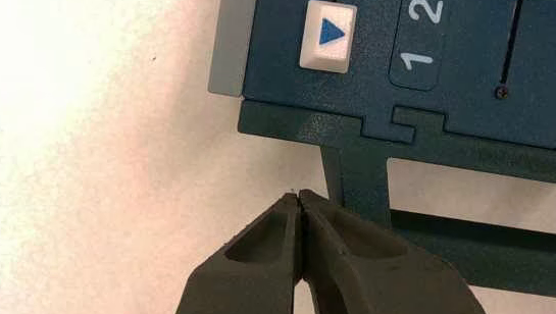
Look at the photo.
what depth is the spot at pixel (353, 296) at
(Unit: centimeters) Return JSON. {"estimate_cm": 8.2}
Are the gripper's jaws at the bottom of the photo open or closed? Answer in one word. Closed
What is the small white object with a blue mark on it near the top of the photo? It is a push button on a dark panel.
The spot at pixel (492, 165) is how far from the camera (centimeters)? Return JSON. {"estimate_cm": 13.9}
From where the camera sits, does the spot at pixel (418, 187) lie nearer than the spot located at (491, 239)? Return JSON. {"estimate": false}
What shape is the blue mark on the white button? The blue mark is a triangle.
